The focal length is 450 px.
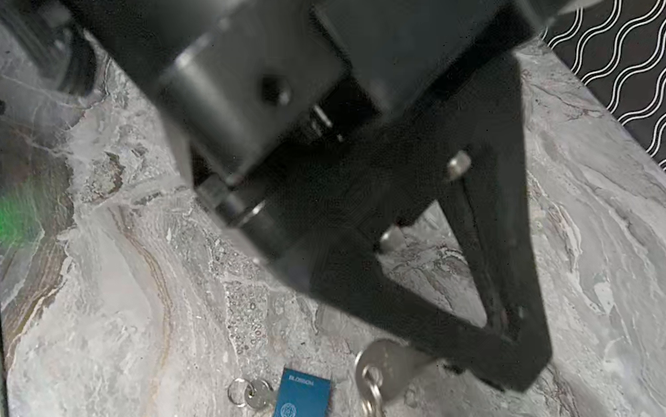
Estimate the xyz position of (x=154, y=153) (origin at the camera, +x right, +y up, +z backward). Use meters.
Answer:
(-0.161, 0.045, -0.414)

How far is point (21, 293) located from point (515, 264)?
1.112 ft

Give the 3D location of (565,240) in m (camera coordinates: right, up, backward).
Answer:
(0.242, -0.032, -0.457)

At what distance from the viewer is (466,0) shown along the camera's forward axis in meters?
0.061

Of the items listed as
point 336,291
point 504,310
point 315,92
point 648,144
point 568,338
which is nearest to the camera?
point 315,92

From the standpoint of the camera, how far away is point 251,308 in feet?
1.137

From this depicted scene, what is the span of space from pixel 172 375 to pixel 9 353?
4.04 inches

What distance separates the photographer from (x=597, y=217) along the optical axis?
487mm

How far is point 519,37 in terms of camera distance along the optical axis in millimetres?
70

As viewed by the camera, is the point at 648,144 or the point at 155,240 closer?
the point at 155,240

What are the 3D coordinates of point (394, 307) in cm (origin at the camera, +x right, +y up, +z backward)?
(1.3, -2.0, -9.4)

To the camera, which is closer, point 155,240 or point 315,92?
point 315,92

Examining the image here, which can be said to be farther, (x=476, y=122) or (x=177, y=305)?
(x=177, y=305)

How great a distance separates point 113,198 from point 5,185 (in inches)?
3.12

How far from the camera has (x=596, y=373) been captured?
37.3cm

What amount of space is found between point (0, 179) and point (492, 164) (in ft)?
1.318

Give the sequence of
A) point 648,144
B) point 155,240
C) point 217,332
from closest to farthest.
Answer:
point 217,332, point 155,240, point 648,144

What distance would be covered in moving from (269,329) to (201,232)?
97 millimetres

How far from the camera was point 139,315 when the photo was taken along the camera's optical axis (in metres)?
0.326

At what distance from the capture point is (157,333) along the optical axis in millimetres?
321

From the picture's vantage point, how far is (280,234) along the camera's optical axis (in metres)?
0.079

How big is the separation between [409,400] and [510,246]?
25.4 cm

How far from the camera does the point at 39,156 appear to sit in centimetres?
38.7
